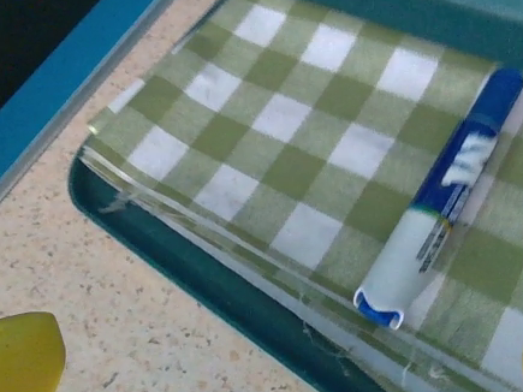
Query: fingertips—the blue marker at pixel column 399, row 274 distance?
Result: 8.9 centimetres
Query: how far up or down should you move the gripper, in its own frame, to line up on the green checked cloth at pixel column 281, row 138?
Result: 2.1 centimetres down
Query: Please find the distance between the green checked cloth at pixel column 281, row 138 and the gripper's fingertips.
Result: 15.5 centimetres
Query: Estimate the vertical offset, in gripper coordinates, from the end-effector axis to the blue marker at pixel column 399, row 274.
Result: 3.9 centimetres down
